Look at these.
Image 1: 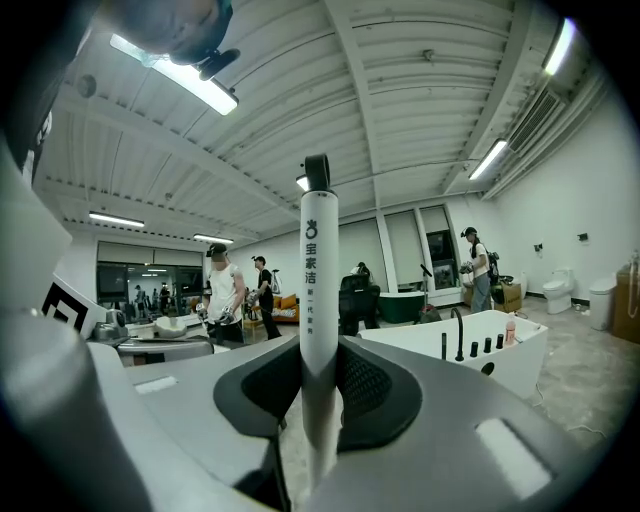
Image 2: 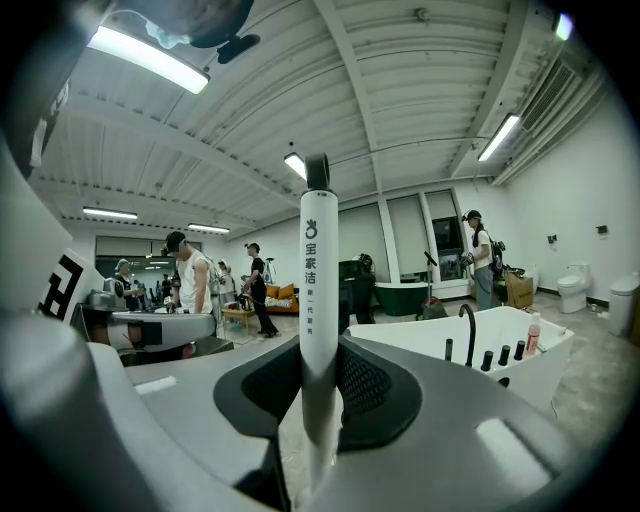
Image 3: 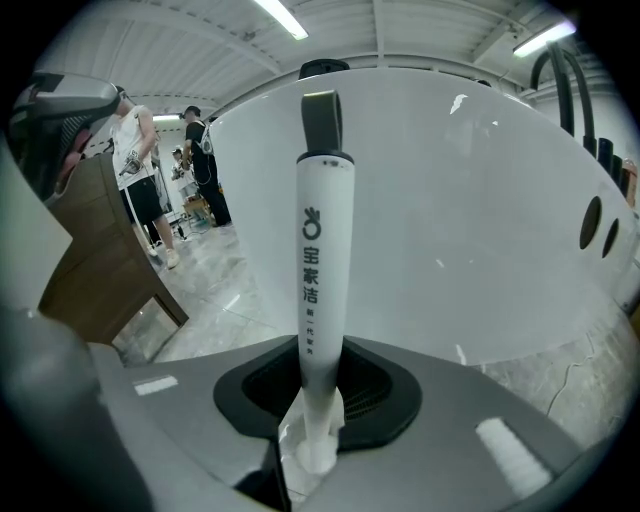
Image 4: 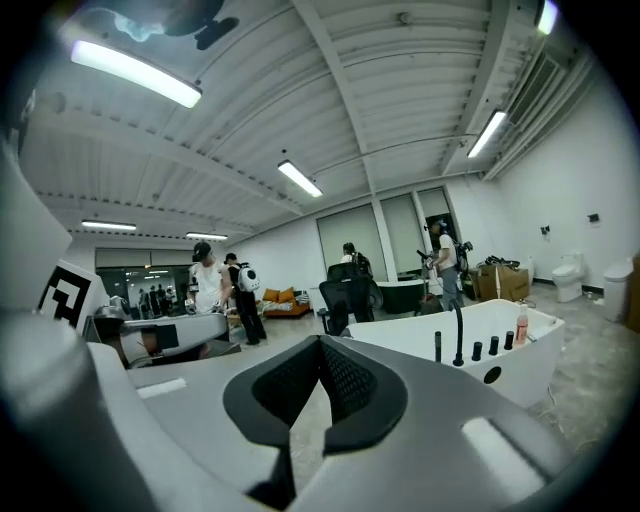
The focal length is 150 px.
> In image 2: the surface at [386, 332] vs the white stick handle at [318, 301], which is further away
The surface at [386, 332].
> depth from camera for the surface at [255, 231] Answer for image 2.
4.7 m.
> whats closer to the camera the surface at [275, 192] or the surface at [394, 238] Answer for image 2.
The surface at [275, 192].
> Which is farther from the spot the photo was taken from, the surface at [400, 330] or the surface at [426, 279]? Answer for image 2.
The surface at [426, 279].
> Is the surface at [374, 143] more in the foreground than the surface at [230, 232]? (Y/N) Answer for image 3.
Y.
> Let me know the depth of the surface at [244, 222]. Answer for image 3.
0.2 m.
